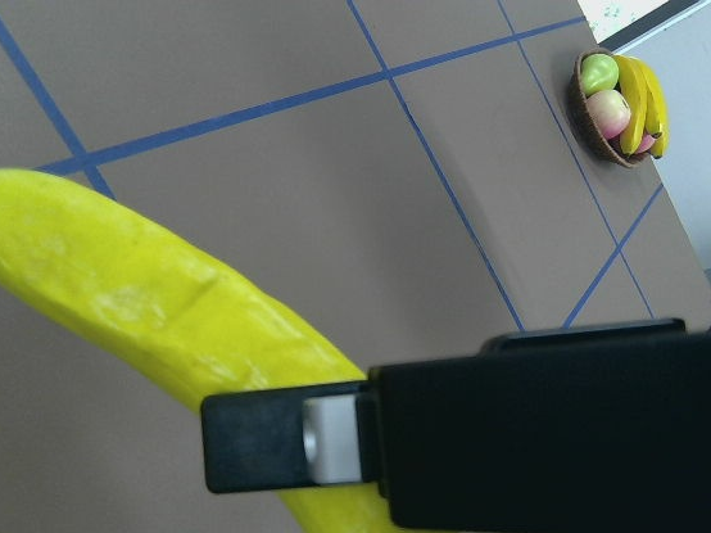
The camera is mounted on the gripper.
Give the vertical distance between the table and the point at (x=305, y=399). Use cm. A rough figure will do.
29cm
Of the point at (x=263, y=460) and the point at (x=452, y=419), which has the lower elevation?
the point at (x=263, y=460)
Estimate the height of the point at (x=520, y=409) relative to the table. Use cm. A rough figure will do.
34cm
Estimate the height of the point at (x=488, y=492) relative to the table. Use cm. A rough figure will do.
33cm
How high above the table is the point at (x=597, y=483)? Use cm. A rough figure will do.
34cm
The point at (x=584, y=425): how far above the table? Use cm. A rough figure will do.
34cm
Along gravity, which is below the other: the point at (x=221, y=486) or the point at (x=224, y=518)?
the point at (x=224, y=518)
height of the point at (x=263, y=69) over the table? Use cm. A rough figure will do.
0cm
